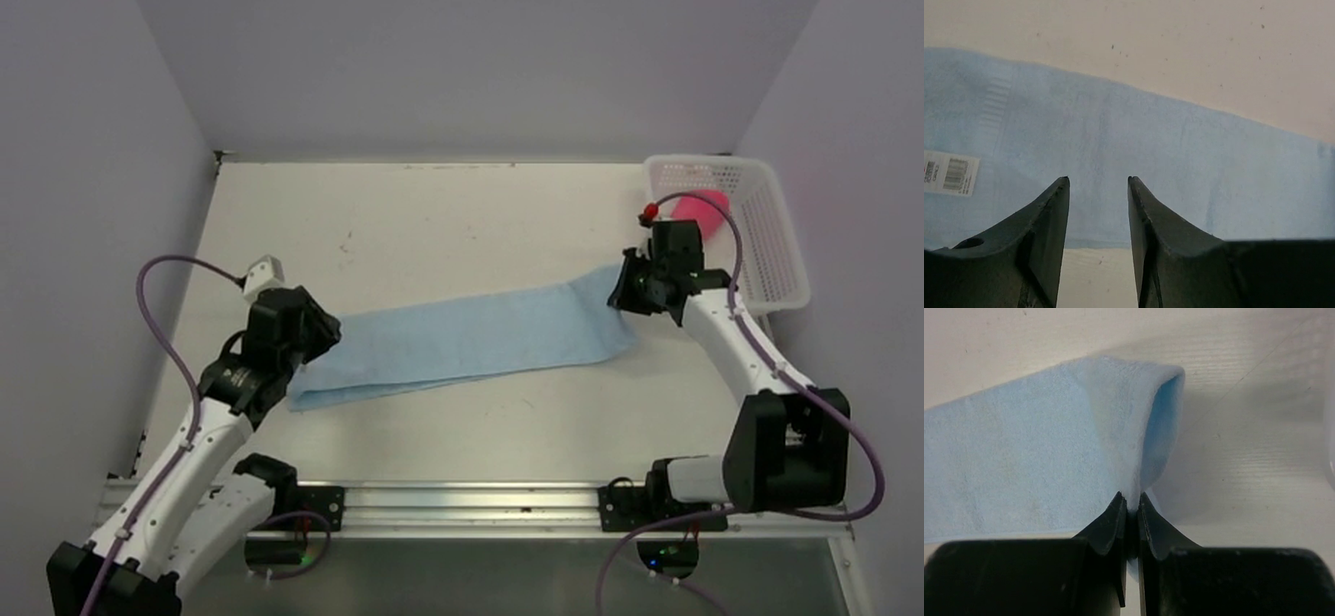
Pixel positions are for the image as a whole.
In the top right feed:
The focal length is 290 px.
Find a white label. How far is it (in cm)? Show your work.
Position in the image: (942, 172)
Opposite edges: (939, 193), (944, 152)
Apparent span = √((944 - 939)² + (193 - 152)²) = 41 px
Actual span ≈ 3.3 cm
Depth = focal length × actual span / apparent span = 290 × 3.3 / 41 = 23.3 cm
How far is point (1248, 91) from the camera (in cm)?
39.4
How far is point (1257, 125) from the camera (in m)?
0.40
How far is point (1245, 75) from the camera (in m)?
0.39
